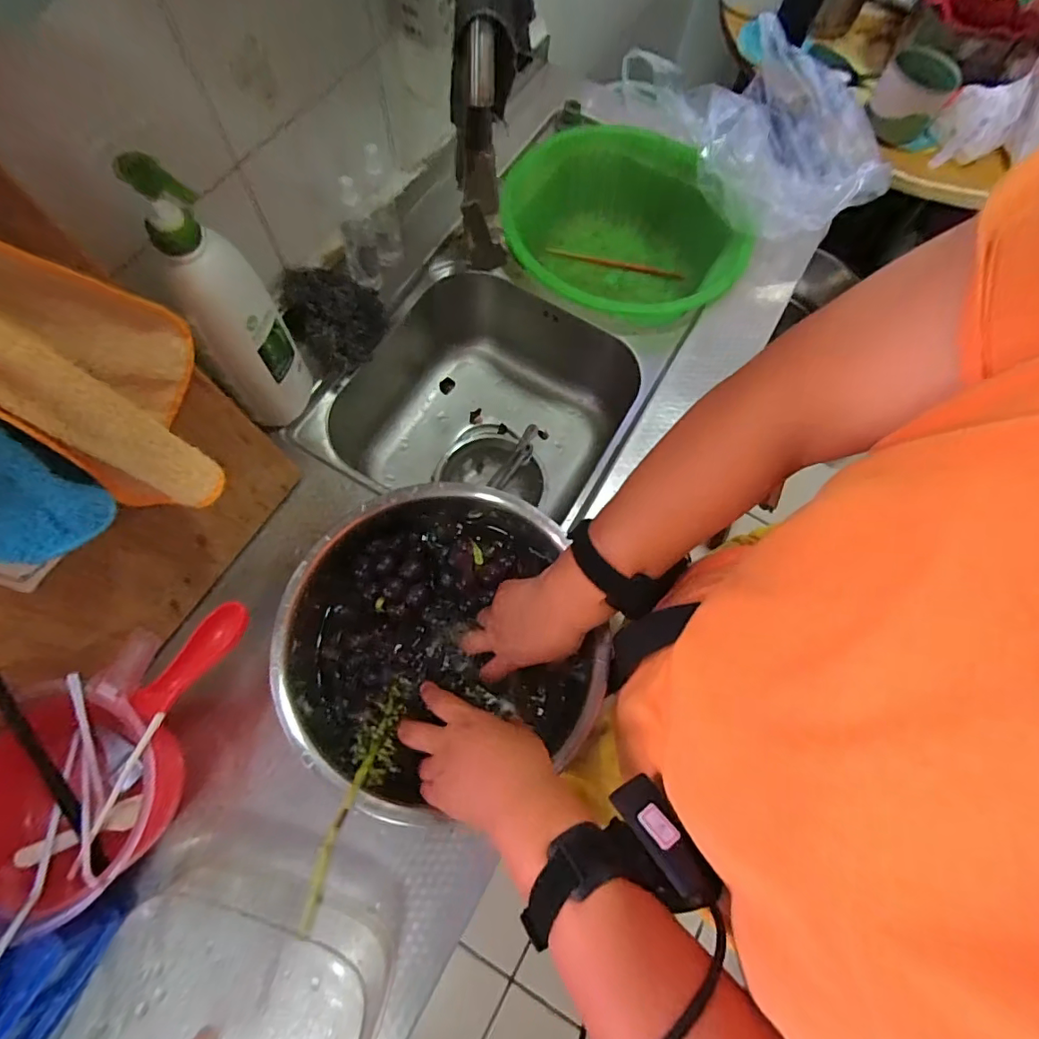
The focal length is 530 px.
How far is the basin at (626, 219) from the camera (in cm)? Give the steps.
Endpoints: (503, 237), (751, 238)
Physical span: about 37.1 cm
Span in pixels = sqrt((751 - 503)^2 + (238 - 237)^2) = 248 px
Depth = focal length * physical span / span in pixels = 530 * 37.1 / 248 = 79.3 cm
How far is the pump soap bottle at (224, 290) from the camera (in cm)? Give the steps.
Endpoints: (139, 151), (285, 427)
Physical span: about 29.7 cm
Span in pixels = sqrt((285 - 139)^2 + (427 - 151)^2) = 312 px
Depth = focal length * physical span / span in pixels = 530 * 29.7 / 312 = 50.5 cm
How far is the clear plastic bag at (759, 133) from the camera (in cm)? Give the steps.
Endpoints: (635, 49), (791, 234)
Physical span: about 34.5 cm
Span in pixels = sqrt((791 - 635)^2 + (234 - 49)^2) = 242 px
Depth = focal length * physical span / span in pixels = 530 * 34.5 / 242 = 75.6 cm
